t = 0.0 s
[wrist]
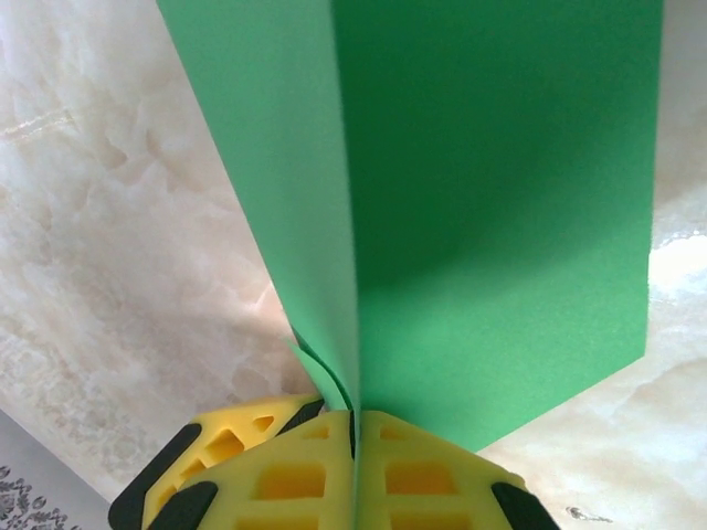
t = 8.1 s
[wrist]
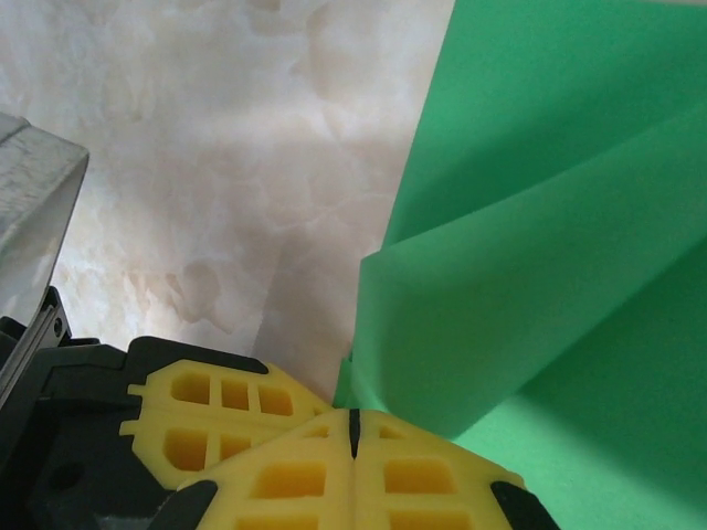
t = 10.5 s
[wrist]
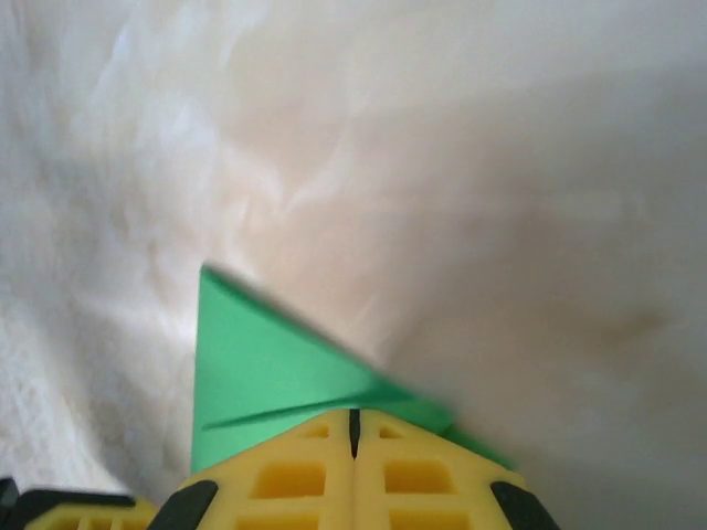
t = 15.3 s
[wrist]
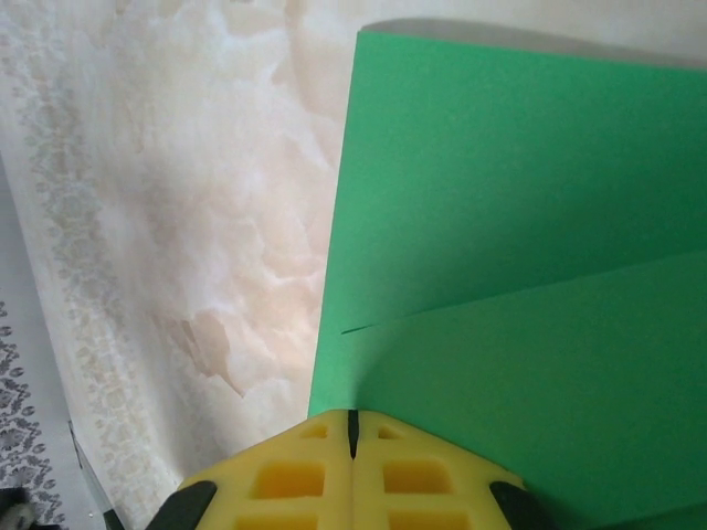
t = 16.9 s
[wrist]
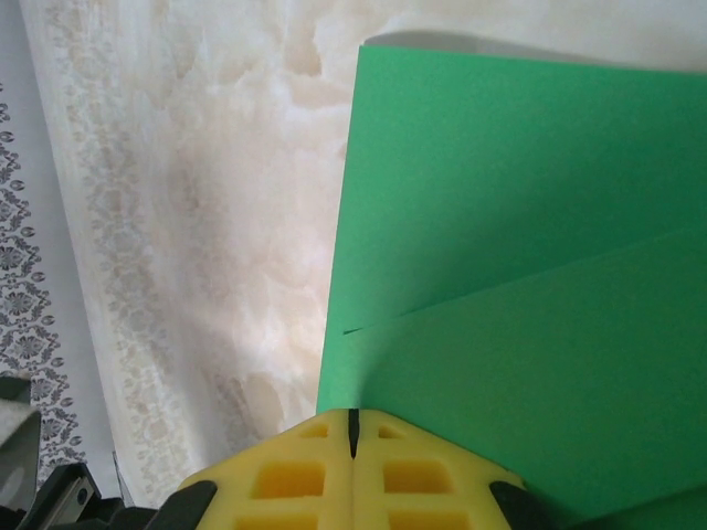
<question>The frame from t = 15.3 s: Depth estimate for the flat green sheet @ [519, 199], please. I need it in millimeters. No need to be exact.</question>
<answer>The depth is 60 mm.</answer>
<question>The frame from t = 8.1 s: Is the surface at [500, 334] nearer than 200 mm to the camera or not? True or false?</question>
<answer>true</answer>
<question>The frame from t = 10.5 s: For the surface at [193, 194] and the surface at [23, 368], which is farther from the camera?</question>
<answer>That's the surface at [23, 368].</answer>
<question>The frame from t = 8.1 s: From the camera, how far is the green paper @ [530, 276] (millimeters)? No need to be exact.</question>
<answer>About 89 mm from the camera.</answer>
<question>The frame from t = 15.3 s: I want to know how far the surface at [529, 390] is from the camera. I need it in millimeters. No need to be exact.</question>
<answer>I'd estimate 65 mm.</answer>
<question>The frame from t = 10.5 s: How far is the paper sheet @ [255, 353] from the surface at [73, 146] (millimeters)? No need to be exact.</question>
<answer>Looks like 118 mm.</answer>
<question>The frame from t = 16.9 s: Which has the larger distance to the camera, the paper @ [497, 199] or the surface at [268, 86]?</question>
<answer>The surface at [268, 86], I'd say.</answer>
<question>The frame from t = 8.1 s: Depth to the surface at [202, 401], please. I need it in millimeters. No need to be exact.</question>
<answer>Around 122 mm.</answer>
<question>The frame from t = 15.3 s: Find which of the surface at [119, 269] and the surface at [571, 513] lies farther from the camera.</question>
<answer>The surface at [119, 269], I'd say.</answer>
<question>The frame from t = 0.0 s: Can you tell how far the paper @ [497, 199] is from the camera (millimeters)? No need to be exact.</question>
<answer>I'd say 86 mm.</answer>
